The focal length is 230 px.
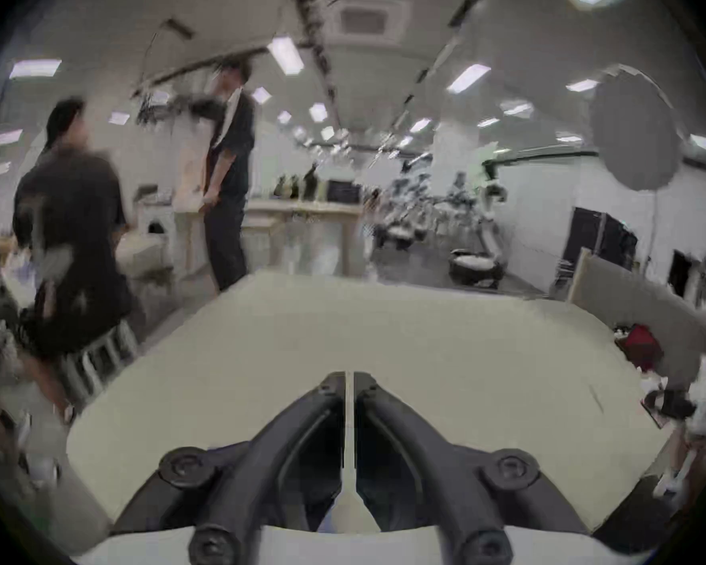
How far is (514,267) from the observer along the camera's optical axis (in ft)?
9.126

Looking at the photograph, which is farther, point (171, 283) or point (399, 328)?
point (171, 283)

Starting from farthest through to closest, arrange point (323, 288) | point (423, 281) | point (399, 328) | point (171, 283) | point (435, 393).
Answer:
1. point (423, 281)
2. point (171, 283)
3. point (323, 288)
4. point (399, 328)
5. point (435, 393)

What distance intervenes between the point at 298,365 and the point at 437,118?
21.219 feet

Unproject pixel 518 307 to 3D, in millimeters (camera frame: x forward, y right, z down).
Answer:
(1015, 893, 141)

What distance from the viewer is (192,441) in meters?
0.301

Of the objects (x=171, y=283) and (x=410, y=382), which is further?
(x=171, y=283)

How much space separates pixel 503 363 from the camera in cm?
59.8

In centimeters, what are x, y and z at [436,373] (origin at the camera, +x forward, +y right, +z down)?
(56.9, 22.8, 25.1)

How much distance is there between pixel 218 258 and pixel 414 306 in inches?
44.35

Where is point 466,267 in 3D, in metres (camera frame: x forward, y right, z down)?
(2.428, 1.318, -0.167)

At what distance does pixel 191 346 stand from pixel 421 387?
26.53 inches

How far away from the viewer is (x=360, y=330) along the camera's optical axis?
0.768m

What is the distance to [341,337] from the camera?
0.719 metres

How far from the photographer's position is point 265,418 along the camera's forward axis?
15.78 inches

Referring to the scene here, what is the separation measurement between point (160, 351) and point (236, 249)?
0.866 m

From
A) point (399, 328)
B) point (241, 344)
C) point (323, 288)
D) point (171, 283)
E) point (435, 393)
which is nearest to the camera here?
point (435, 393)

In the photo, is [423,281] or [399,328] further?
[423,281]

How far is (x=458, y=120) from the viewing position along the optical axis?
4559 millimetres

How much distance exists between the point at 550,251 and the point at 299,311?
9.939ft

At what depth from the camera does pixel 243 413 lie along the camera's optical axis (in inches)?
15.78

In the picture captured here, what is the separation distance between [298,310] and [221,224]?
765 millimetres

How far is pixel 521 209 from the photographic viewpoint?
2559mm
